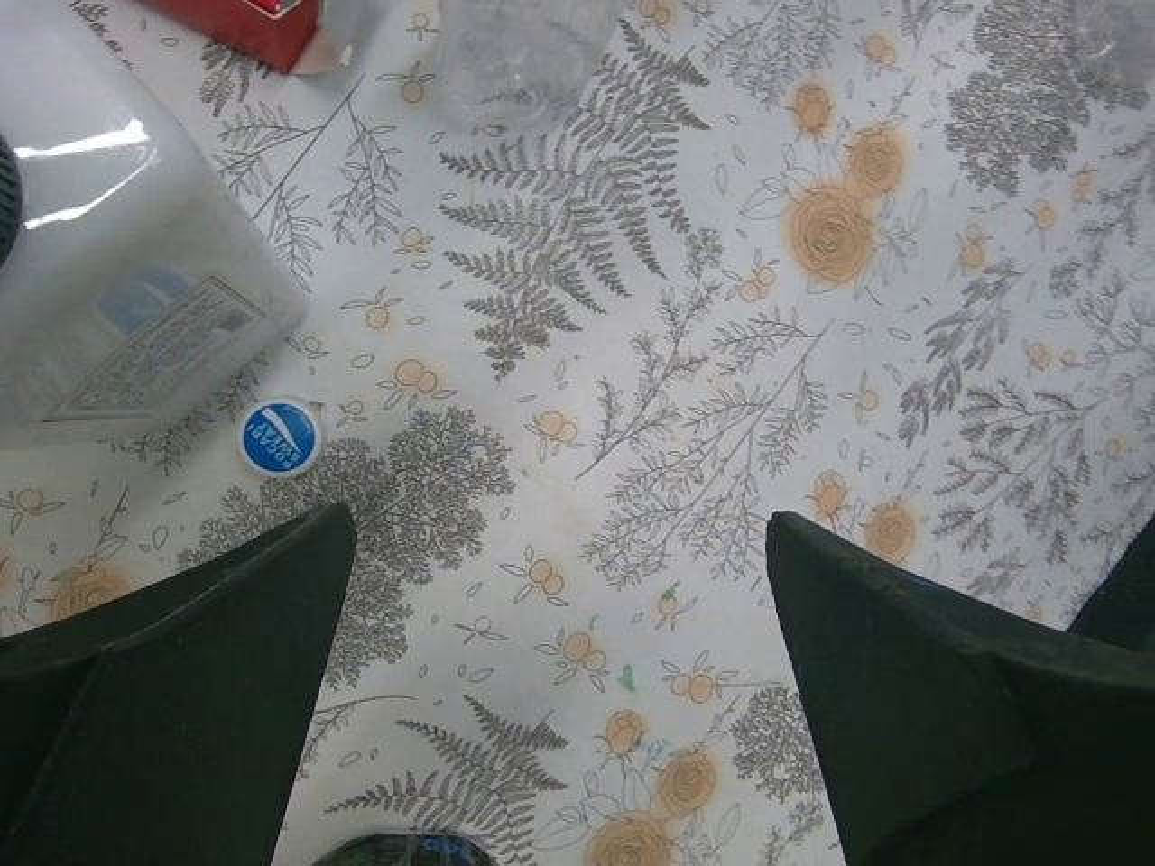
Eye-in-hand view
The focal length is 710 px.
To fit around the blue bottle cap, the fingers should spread 27 mm.
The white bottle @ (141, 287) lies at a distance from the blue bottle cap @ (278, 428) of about 125 mm.
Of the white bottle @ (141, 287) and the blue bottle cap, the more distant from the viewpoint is the blue bottle cap.
